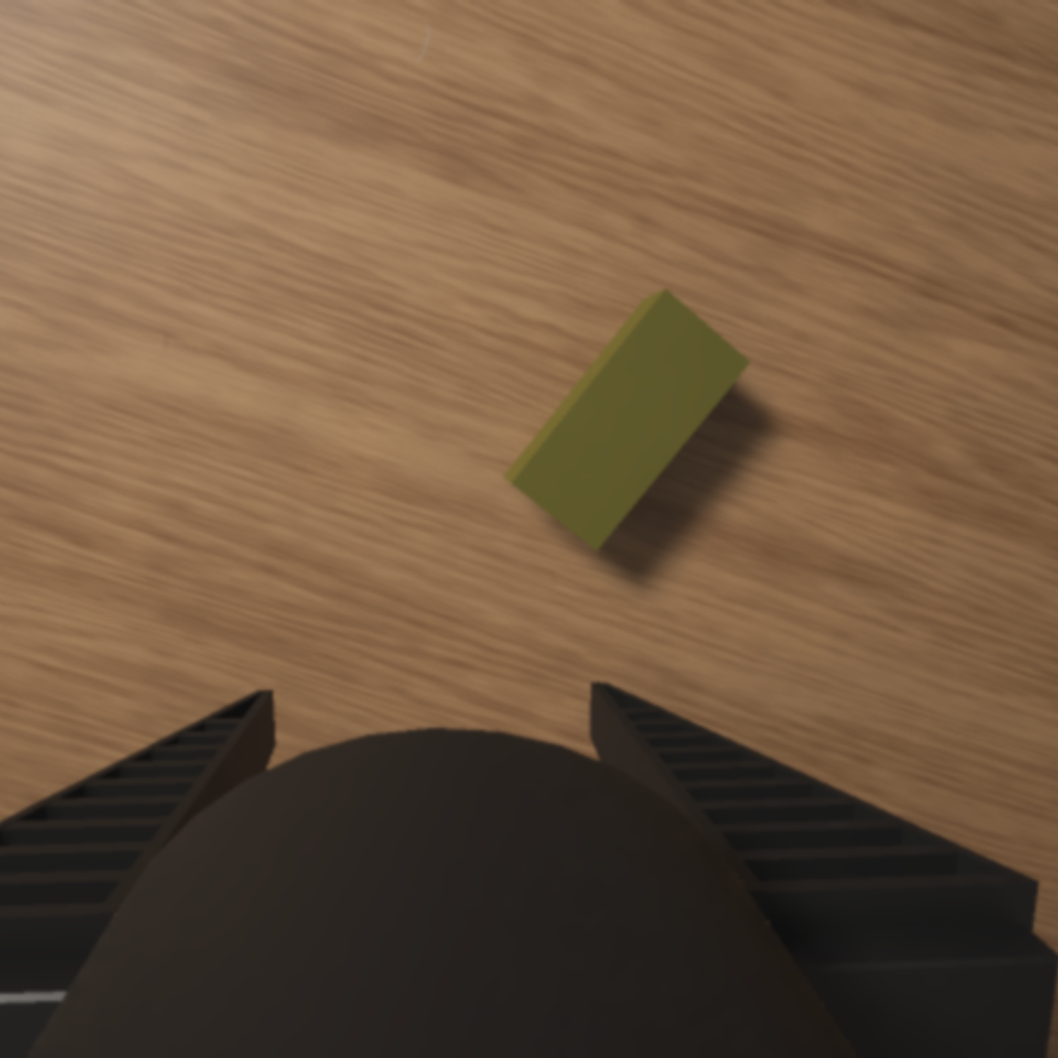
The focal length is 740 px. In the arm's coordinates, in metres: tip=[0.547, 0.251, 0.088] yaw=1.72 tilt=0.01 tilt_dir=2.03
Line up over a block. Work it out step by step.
Block: pixel (627, 417)
Spot straight below the gripper: (429, 602)
Error right in the picture ~ 0.062 m
Error up in the picture ~ 0.064 m
Picture right, in the arm's axes = (cos(yaw), sin(yaw)) = (cos(1.72), sin(1.72)) = (-0.149, 0.989)
Picture up, in the arm's axes = (-sin(yaw), cos(yaw)) = (-0.989, -0.149)
Move = error right * picture right + error up * picture up = 0.062 * (-0.149, 0.989) + 0.064 * (-0.989, -0.149) = (-0.073, 0.052) m
Target = tip + move = (0.547, 0.251) + (-0.073, 0.052) = (0.474, 0.303) m
Distance to move = sqrt((-0.073)**2 + 0.052**2) = 0.090 m
Already lined up (within 0.02 m)? 0.090 >= 0.02, so no
